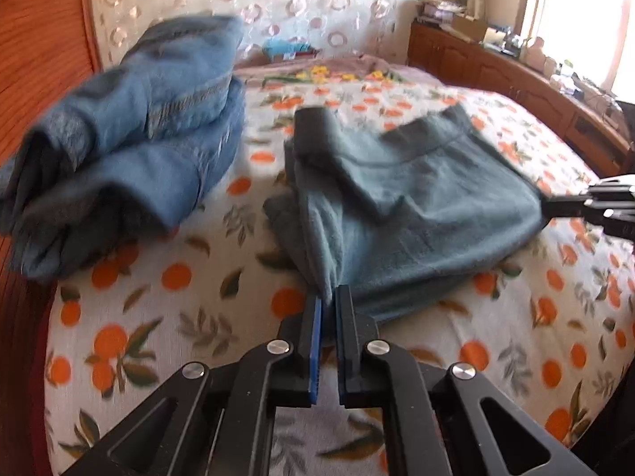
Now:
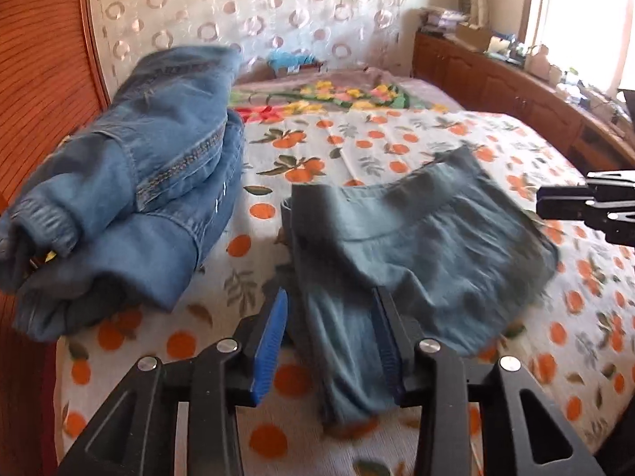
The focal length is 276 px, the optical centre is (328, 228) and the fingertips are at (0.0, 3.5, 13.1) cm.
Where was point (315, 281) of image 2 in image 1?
[315, 188]
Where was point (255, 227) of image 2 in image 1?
[255, 170]
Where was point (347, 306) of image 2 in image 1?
[345, 214]
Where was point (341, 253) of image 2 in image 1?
[339, 166]
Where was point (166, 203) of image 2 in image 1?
[173, 136]
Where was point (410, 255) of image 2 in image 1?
[405, 186]
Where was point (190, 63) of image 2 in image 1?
[198, 27]
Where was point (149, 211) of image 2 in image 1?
[157, 141]
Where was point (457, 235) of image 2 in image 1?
[450, 173]
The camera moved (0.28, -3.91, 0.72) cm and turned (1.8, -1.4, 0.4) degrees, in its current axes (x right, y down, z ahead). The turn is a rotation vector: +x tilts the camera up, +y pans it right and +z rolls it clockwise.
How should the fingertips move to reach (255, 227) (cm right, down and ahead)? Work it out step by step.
Match in image 1: (255, 170)
Lens distortion: small
With the camera's turn undone = (255, 170) rotated by (-1.8, 1.4, -0.4) degrees = (262, 180)
Shift in y = 180 - 227 = -47 px
Pixels from centre = 180 - 228 = -48 px
Depth = (focal length × move down - pixels from centre × move ahead) / shift = (276 × (-3.91) - (-48) × 0.72) / (-47) = (-1079.16 - (-34.56)) / (-47) = -1044.6 / (-47) = 22.2 cm
Right of the camera ≈ -6.1 cm
Down from the camera ≈ -0.1 cm
From the fingertips = (right, down, depth) - fingertips = (-6.1, -0.1, 22.2) - (0.0, 3.5, 13.1) = (-6.1, -3.6, 9.1) cm
Would closing now pinch that exact spot? no
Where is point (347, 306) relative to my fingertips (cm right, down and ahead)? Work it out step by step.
Match in image 1: (345, 214)
Lens distortion: small
With the camera's turn undone = (345, 214) rotated by (-1.8, 1.4, -0.4) degrees = (352, 223)
Shift in y = 223 - 306 = -83 px
Pixels from centre = 223 - 228 = -5 px
Depth = (focal length × move down - pixels from centre × move ahead) / shift = (276 × (-3.91) - (-5) × 0.72) / (-83) = (-1079.16 - (-3.6)) / (-83) = -1075.56 / (-83) = 13.0 cm
Right of the camera = (x - centre x) × depth / focal length = (347 - 328) × 13.0 / 276 = 0.9 cm
Down from the camera = (y - centre y) × depth / focal length = (306 - 228) × 13.0 / 276 = 3.7 cm
From the fingertips = (right, down, depth) - fingertips = (0.9, 3.7, 13.0) - (0.0, 3.5, 13.1) = (0.9, 0.2, -0.1) cm
Would closing now pinch that exact spot? yes
